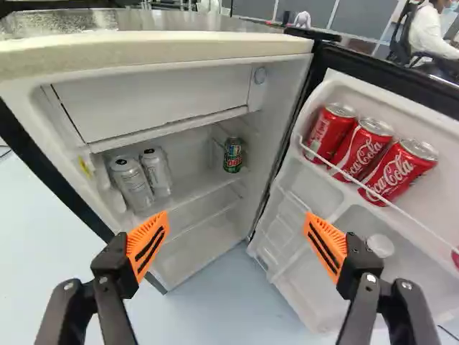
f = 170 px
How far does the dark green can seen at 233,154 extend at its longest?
12 centimetres

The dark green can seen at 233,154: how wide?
6 centimetres

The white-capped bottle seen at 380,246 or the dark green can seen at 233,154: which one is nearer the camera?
the white-capped bottle

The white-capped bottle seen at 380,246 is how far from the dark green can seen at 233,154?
41 centimetres

